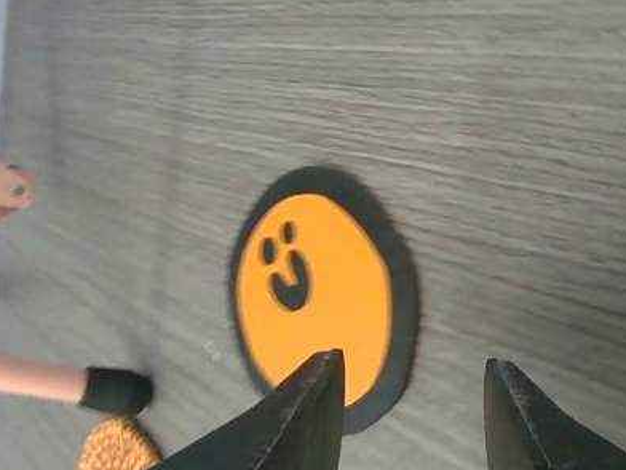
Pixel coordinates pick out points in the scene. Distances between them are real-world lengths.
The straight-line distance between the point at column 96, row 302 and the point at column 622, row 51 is 27.7 centimetres.
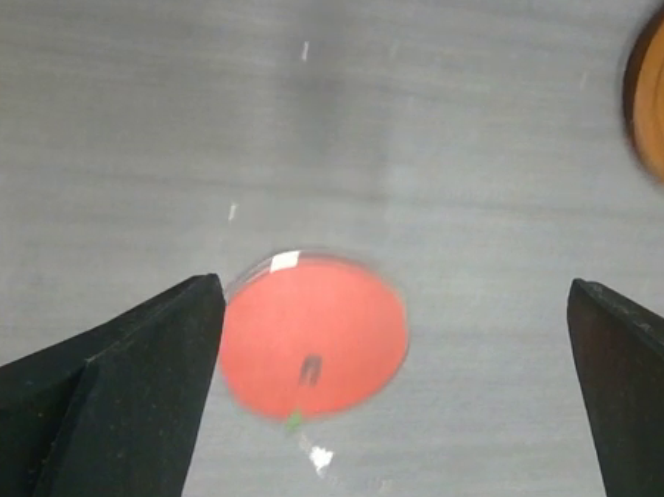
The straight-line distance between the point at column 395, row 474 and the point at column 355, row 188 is 14.7 centimetres.
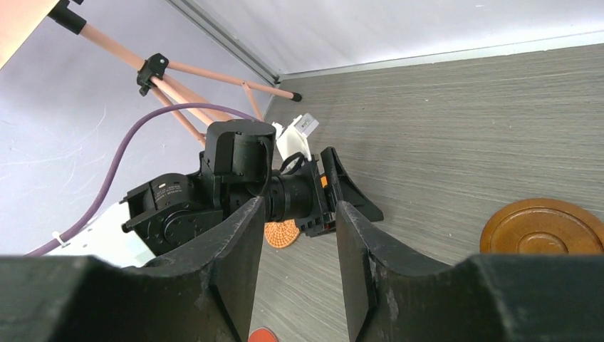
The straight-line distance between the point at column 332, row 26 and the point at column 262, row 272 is 47.2 centimetres.
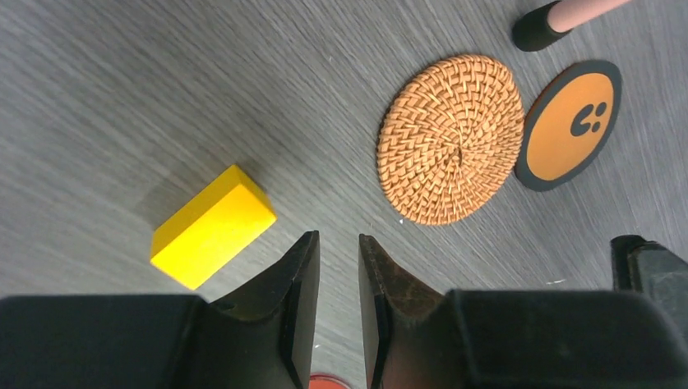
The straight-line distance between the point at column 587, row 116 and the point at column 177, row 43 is 25.0 centimetres.
